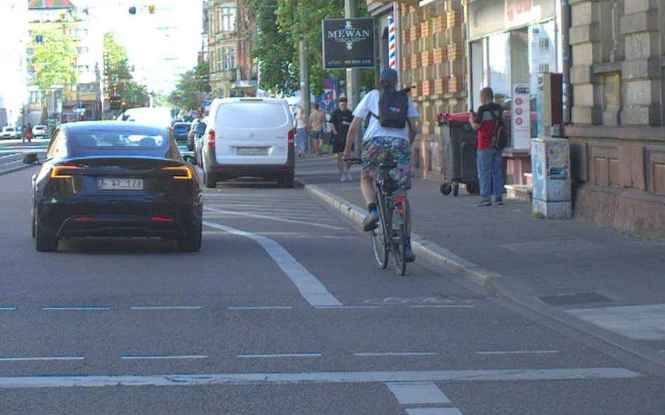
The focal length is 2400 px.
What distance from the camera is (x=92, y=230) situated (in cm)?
2571

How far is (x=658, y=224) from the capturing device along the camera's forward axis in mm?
26543

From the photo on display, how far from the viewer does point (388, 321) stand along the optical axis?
55.6 ft

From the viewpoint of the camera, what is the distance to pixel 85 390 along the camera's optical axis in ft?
40.7

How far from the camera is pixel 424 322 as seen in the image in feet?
54.7

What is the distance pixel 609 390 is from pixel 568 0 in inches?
847

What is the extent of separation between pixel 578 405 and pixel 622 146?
59.3ft

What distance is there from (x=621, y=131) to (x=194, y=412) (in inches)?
717

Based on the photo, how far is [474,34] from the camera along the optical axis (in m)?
44.9

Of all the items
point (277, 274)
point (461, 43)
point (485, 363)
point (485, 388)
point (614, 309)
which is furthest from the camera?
point (461, 43)

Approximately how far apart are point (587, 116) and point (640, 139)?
3.66m

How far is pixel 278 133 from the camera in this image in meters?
49.7

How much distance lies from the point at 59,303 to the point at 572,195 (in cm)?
1300

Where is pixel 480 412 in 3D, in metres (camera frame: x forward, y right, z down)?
(11.45, 0.70, 0.97)

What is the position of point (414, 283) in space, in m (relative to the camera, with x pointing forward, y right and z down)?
(20.77, 0.70, 0.65)

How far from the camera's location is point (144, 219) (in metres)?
25.3

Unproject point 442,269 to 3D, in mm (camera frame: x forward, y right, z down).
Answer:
(22922, 1043, 584)

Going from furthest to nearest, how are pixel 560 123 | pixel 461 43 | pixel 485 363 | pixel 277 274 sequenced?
pixel 461 43 → pixel 560 123 → pixel 277 274 → pixel 485 363

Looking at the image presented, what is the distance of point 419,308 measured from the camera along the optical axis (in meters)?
18.1

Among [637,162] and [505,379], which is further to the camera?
[637,162]

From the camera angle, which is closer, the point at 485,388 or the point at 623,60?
the point at 485,388

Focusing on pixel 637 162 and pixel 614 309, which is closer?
pixel 614 309

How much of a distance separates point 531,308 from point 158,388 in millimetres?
6202
